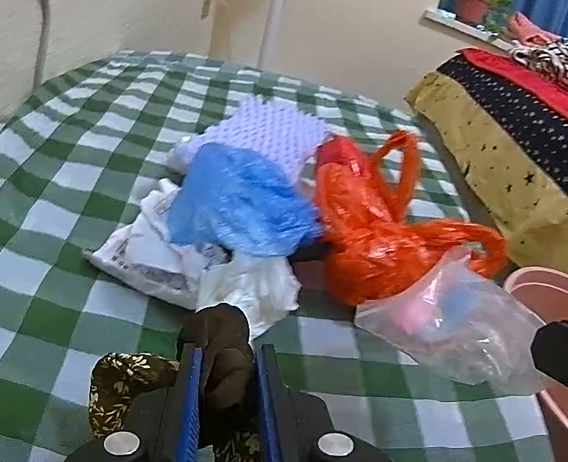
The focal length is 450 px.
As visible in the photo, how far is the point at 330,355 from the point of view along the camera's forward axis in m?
0.25

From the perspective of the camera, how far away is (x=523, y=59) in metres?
0.99

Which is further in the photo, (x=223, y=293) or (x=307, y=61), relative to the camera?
(x=307, y=61)

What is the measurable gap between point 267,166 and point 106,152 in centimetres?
18.1

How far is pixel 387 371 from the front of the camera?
0.24 m

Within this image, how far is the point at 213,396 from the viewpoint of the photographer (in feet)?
0.36

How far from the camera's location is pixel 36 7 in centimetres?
37.6

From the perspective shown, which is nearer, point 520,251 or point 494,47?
point 520,251

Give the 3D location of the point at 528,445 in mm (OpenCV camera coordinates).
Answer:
(146, 120, 212)

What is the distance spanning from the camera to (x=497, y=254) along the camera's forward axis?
282mm

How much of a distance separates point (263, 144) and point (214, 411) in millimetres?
261

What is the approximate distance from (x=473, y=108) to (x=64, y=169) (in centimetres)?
91.6

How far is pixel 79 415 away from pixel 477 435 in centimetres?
20.6

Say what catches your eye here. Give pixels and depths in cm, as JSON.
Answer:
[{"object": "white bag", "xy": [251, 287], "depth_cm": 22.8}, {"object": "blue bag", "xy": [241, 202], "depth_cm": 21.6}, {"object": "brown patterned cloth", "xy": [225, 364], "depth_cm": 11.8}, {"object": "orange bag", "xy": [376, 235], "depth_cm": 27.4}, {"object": "lilac bumpy mat", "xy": [273, 128], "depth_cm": 36.9}, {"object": "pink bin", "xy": [566, 295], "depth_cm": 42.8}]

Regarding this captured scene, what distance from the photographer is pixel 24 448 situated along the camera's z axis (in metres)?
0.15

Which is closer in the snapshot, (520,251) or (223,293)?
(223,293)

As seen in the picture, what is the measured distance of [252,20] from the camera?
154.4cm

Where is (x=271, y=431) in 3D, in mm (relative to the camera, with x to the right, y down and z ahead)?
(-2, 39, 81)
